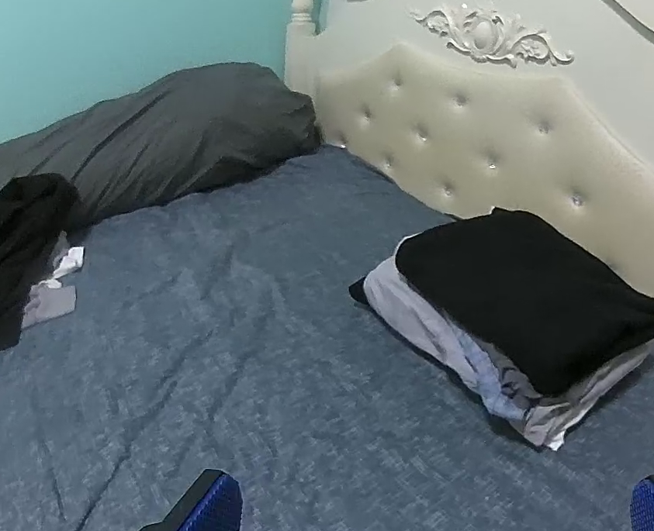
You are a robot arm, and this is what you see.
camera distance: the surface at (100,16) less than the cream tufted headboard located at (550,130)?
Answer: no
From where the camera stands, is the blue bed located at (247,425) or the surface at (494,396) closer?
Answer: the surface at (494,396)
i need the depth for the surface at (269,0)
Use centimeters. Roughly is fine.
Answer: approx. 122 centimeters
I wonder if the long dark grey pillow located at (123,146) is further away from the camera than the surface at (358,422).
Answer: yes
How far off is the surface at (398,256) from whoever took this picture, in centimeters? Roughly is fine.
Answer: approx. 61 centimeters
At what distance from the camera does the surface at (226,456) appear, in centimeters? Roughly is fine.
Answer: approx. 51 centimeters
